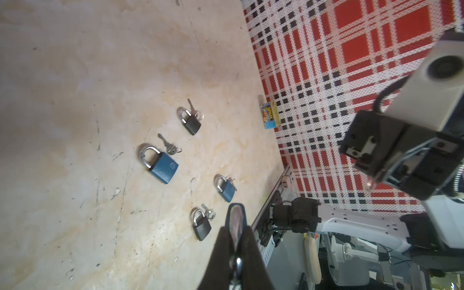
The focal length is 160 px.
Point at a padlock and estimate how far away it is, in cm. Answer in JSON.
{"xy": [163, 168], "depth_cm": 26.2}
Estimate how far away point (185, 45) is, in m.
0.365
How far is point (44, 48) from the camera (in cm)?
18.4
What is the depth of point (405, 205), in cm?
62.1
